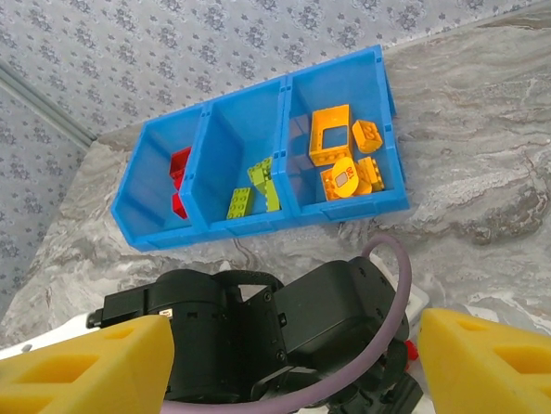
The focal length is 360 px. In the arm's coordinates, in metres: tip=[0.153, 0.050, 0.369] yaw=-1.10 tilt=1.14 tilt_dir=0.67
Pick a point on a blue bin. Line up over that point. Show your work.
Blue bin: at (271, 220)
Spot straight below the gripper: below the picture
Gap right in the picture ≈ -0.161 m
Gap up in the picture ≈ 0.253 m
Picture right, in the arm's axes = (cos(yaw), sin(yaw)) = (cos(-1.10), sin(-1.10)) = (0.454, -0.891)
Picture up, in the arm's axes = (-sin(yaw), cos(yaw)) = (0.891, 0.454)
Move = gap right * picture right + gap up * picture up = -0.161 * (0.454, -0.891) + 0.253 * (0.891, 0.454) = (0.152, 0.258) m
New position = tip + move = (0.153, 0.050) + (0.152, 0.258) = (0.305, 0.308) m
Length of the move = sqrt(0.152^2 + 0.258^2) = 0.299 m
Lined up before the move (within 0.02 m)? 0.299 >= 0.02, so no
